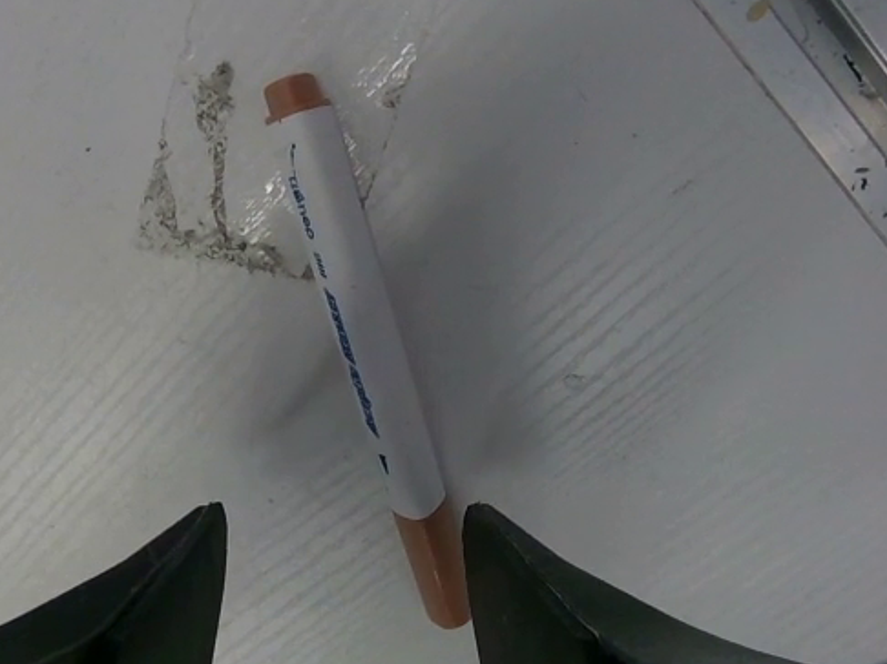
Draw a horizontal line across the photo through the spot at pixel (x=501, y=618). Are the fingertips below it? No.
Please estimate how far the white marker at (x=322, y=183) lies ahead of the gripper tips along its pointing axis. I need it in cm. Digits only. 4.0
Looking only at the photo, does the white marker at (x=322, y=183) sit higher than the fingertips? Yes.
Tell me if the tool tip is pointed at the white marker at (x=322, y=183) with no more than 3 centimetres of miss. No.
